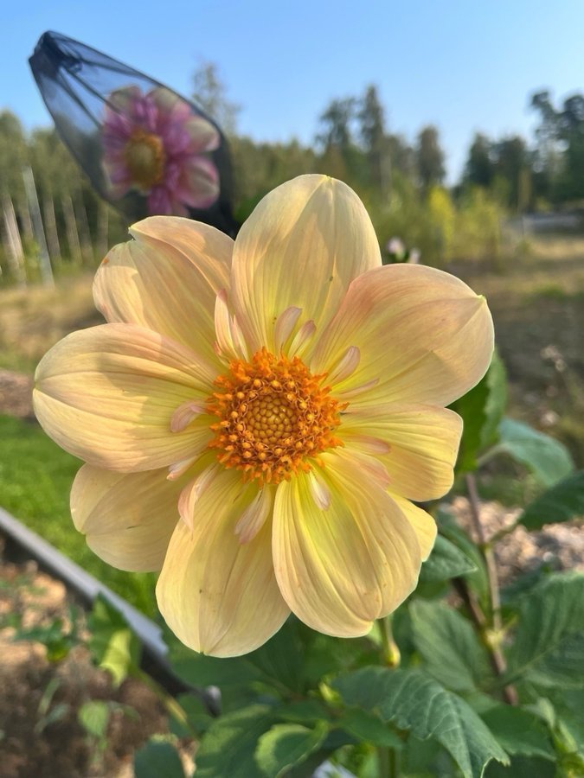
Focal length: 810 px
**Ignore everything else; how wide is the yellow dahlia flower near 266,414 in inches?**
Approximately 4.0 inches.

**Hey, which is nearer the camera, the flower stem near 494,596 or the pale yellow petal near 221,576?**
The pale yellow petal, it seems.

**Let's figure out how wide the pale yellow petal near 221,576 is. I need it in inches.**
Something like 0.9 inches.

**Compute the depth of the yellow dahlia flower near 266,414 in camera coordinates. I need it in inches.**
Close to 7.0 inches.

